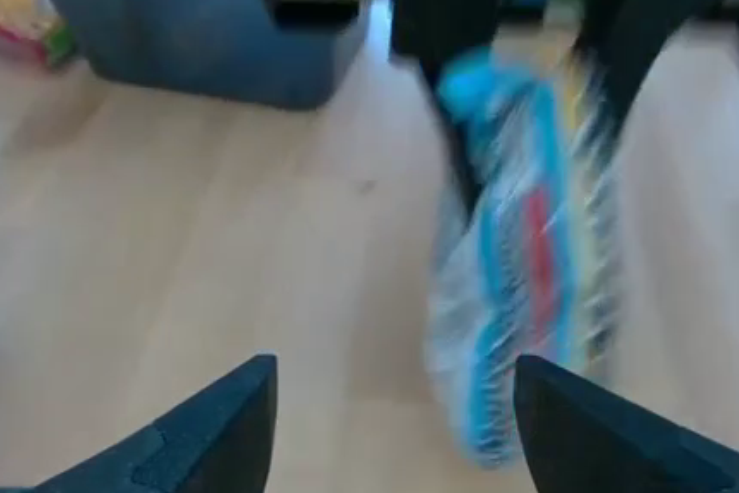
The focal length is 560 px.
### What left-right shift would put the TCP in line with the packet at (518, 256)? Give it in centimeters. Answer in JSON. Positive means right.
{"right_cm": 3.5}

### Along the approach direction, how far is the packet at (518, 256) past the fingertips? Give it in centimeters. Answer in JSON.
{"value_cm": 4.0}

